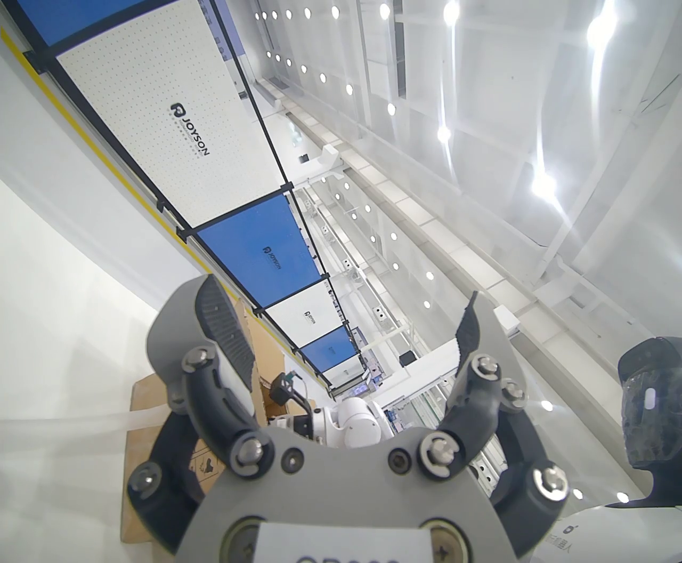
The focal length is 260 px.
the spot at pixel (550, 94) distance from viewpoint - 2.8 m
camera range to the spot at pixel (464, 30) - 3.2 m
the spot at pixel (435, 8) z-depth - 3.4 m
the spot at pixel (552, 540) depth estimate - 0.3 m
